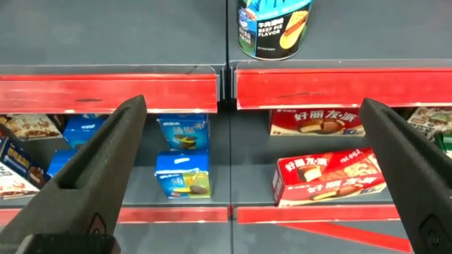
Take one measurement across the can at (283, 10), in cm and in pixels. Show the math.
Actual size: about 6.7 cm
Edge pixels: (237, 10), (310, 10)
Apparent size = 310 - 237 = 73 px
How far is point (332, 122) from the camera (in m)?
0.68
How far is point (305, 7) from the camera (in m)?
0.25
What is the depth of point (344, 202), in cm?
62.6
